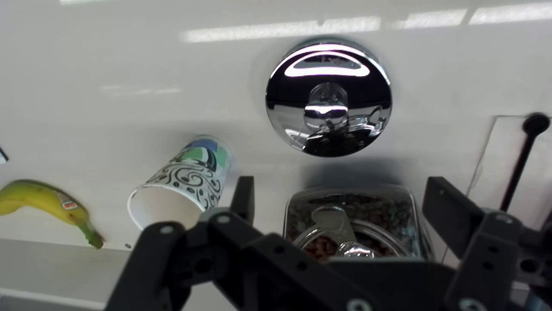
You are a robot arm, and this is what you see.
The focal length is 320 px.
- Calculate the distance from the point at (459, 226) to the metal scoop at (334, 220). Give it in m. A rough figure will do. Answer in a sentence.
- The distance of the point at (459, 226) from the metal scoop at (334, 220) is about 0.16m.
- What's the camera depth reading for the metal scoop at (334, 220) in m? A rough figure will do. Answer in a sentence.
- The picture puts the metal scoop at (334, 220) at a depth of 0.29m.
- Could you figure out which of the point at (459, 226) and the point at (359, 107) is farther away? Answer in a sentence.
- Out of the point at (459, 226) and the point at (359, 107), the one further from the camera is the point at (359, 107).
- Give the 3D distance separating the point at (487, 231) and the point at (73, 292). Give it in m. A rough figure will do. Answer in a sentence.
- In the real scene, the point at (487, 231) and the point at (73, 292) are separated by 0.63m, point to point.
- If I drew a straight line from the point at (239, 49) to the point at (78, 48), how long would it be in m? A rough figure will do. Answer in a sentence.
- As the crow flies, the point at (239, 49) to the point at (78, 48) is 0.19m.
